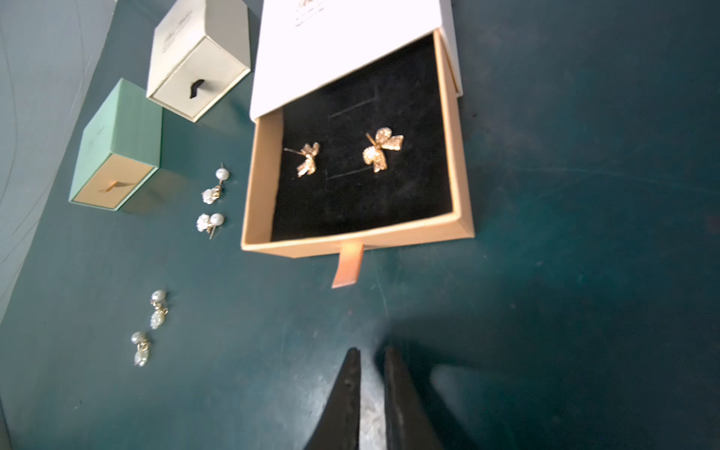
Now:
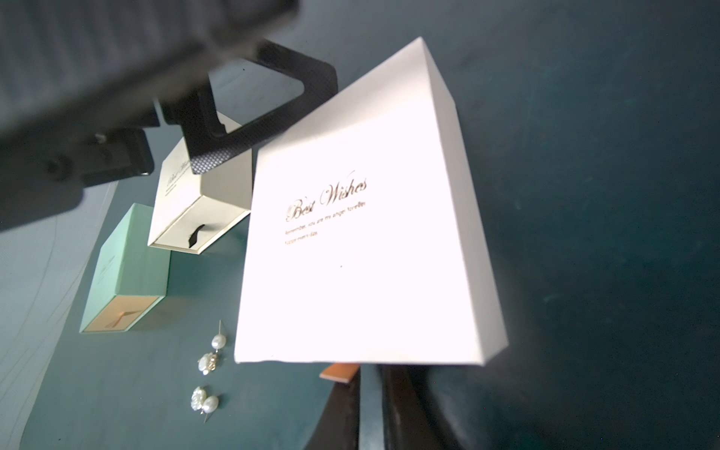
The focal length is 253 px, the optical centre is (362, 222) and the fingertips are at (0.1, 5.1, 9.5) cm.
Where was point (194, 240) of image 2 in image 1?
[195, 92]
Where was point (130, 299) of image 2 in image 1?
[125, 163]
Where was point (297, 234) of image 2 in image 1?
[306, 16]
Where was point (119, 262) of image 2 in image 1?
[112, 126]
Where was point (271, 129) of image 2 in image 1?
out of view
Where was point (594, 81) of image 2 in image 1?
out of view
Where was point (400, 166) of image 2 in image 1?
out of view
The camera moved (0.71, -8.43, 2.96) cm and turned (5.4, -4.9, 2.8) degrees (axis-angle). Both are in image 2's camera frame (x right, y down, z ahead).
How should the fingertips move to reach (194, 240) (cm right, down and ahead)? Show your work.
In image 1: (195, 92)
Lens distortion: small, but non-square pixels can throw off triangulation
Depth by eye ≈ 19.4 cm
Right of the camera = (x − centre x) × depth ÷ focal length = (194 − 362) × 19.4 ÷ 253 = -12.9 cm
Down from the camera = (y − centre y) × depth ÷ focal length = (240 − 222) × 19.4 ÷ 253 = 1.4 cm
Offset = (right, down, depth) − fingertips = (-12.9, 1.4, 19.4) − (0.1, 5.1, 9.5) = (-13.0, -3.7, 9.9) cm
Would the fingertips close on that exact spot? no
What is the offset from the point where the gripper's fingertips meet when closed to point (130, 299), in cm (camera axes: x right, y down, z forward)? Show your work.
In image 1: (125, 163)
Lens distortion: small, but non-square pixels can throw off triangulation
Depth by eye ≈ 23.1 cm
Right of the camera ≈ -21.3 cm
Down from the camera ≈ 6.6 cm
Offset = (right, down, depth) − fingertips = (-21.3, 6.6, 23.1) − (0.1, 5.1, 9.5) = (-21.4, 1.5, 13.6) cm
Would the fingertips close on that exact spot? no
